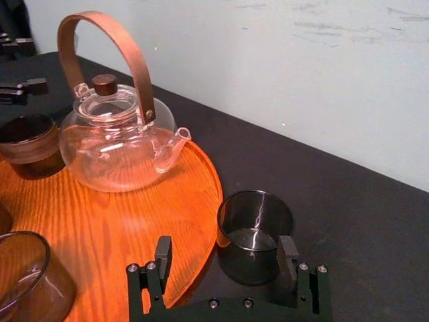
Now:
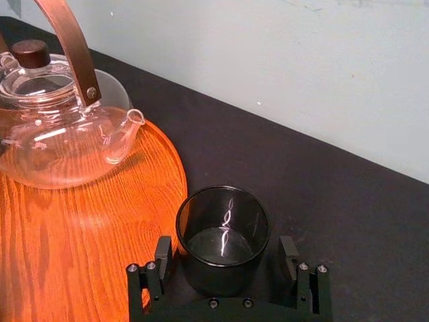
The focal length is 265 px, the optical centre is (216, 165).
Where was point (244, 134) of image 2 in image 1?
[271, 151]
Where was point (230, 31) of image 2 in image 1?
[259, 63]
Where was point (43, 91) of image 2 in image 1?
[110, 113]
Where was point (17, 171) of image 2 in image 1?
[82, 176]
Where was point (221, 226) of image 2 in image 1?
[253, 228]
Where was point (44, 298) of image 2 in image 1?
[108, 276]
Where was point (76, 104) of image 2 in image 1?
[135, 124]
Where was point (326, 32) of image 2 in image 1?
[343, 64]
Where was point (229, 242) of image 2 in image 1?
[258, 241]
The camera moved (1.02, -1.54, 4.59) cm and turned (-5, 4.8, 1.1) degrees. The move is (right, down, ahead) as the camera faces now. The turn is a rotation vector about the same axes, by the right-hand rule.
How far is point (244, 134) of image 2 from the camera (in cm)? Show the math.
Match in image 1: (271, 151)
Lens distortion: small
Without the rotation = (271, 151) rotated by (5, -4.8, -1.1) degrees = (248, 127)
Parallax in y = 127 - 134 = -7 px, too small to triangulate
Depth by eye ≈ 34.7 cm
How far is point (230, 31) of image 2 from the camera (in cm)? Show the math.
Match in image 1: (259, 63)
Lens distortion: small
Without the rotation = (259, 63) rotated by (5, -4.8, -1.1) degrees = (235, 36)
Parallax in x = 235 - 230 = 5 px, too small to triangulate
Depth by eye ≈ 33.9 cm
